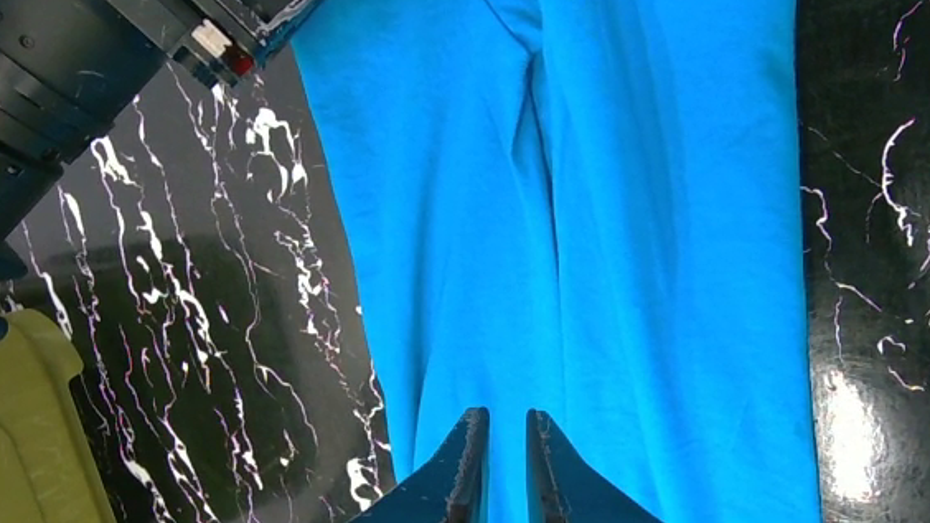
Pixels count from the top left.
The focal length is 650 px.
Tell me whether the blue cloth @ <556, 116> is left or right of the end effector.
right

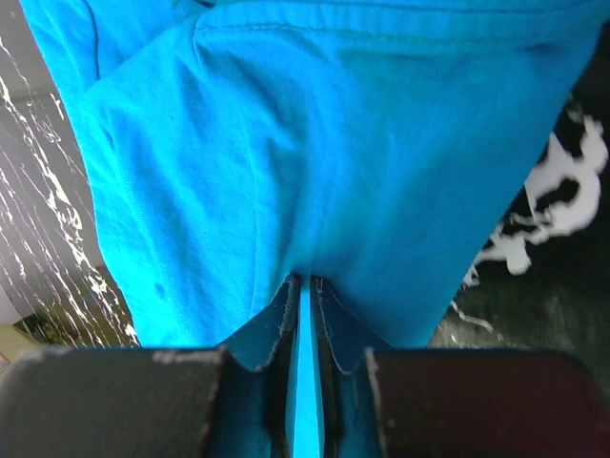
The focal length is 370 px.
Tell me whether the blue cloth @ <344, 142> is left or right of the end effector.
right

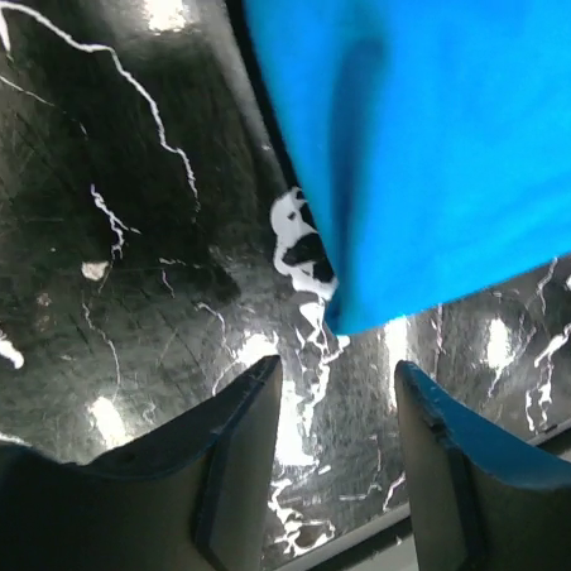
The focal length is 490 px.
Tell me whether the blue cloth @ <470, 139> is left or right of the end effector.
right

